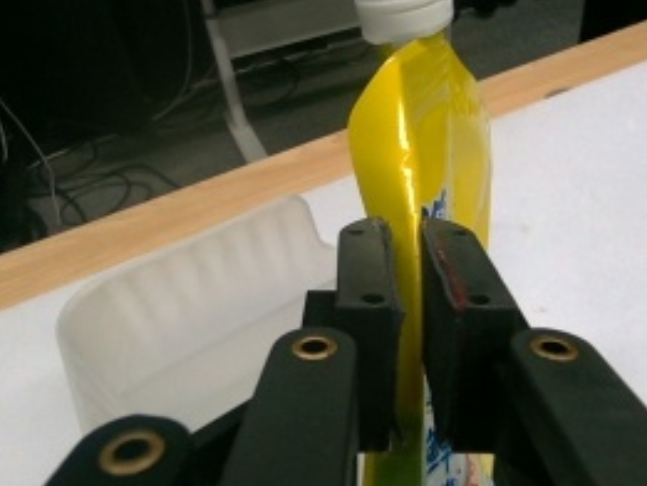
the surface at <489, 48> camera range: 1.93 m
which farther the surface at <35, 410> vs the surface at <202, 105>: the surface at <202, 105>
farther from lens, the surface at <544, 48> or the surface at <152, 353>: the surface at <544, 48>
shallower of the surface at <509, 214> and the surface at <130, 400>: the surface at <130, 400>
